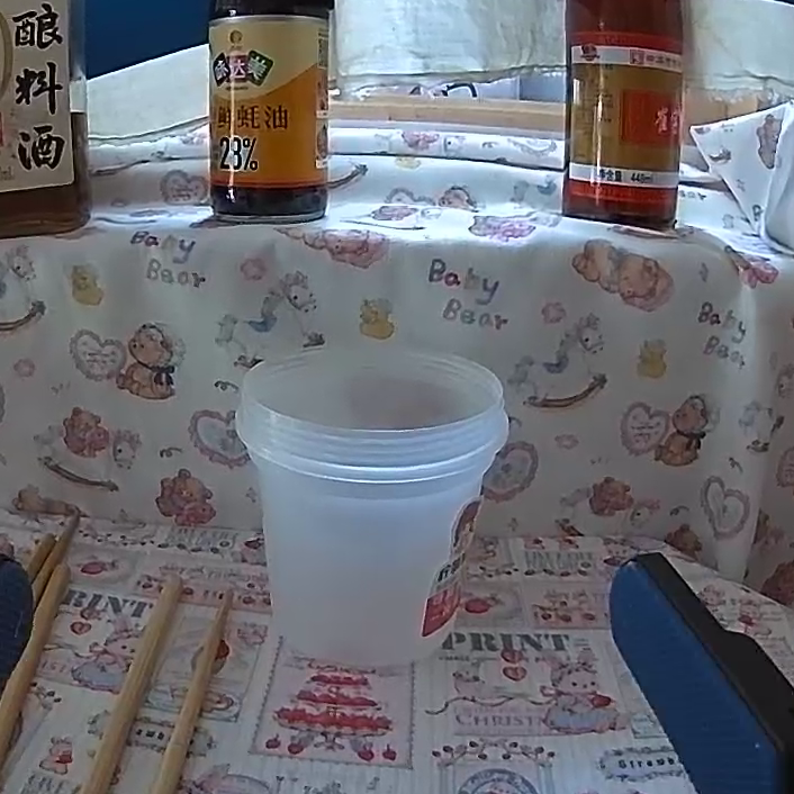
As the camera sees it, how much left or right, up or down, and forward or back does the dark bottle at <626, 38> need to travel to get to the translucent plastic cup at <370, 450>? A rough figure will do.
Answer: 133 mm left, then 183 mm down, then 77 mm back
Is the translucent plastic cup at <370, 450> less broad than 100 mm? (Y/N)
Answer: Y
